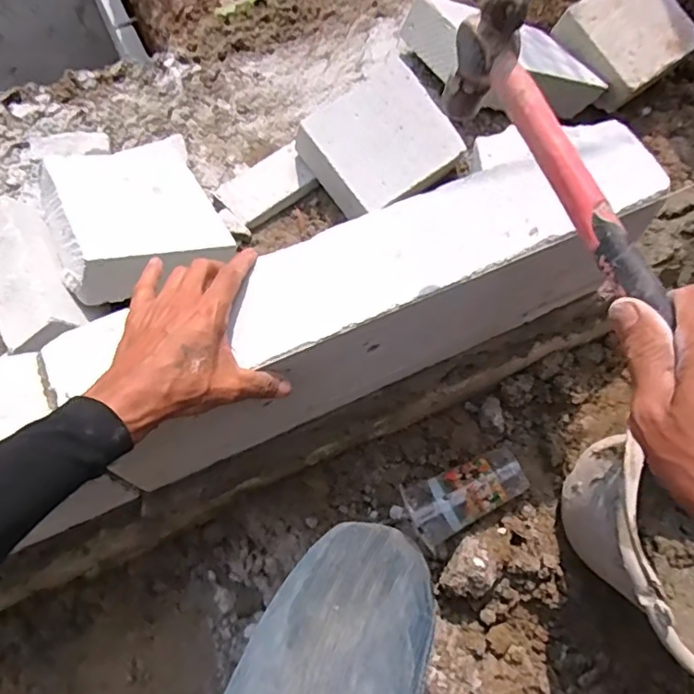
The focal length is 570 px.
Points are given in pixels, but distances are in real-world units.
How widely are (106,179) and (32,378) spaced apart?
1.127 feet

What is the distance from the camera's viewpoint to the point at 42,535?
559 millimetres

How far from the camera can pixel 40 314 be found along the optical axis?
614 millimetres

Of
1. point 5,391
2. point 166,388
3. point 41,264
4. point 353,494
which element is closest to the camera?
point 166,388

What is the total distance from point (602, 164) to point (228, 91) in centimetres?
62.7

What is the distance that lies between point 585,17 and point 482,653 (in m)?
0.99

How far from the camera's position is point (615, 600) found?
718 mm

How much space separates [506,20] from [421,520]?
556 millimetres

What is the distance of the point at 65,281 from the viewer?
0.66 meters

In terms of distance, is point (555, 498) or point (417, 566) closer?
point (417, 566)

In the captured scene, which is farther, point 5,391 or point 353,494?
point 353,494

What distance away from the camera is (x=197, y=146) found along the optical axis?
2.840 ft

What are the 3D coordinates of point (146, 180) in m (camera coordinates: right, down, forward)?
(-0.257, -0.213, 0.734)

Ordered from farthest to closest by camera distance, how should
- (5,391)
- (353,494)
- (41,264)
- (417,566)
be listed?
1. (353,494)
2. (41,264)
3. (417,566)
4. (5,391)

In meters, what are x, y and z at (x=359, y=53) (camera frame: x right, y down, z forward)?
(0.020, -0.477, 0.933)

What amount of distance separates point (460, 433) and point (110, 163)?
1.892ft

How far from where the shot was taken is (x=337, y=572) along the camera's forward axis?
1.756 feet

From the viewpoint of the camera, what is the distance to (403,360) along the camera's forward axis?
602mm

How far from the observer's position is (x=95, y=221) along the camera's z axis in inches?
25.70

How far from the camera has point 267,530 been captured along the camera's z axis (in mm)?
707

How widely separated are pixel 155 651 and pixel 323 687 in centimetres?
31.7

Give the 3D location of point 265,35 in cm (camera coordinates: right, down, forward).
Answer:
(-15.3, -58.5, 107.7)

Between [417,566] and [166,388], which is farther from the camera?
[417,566]
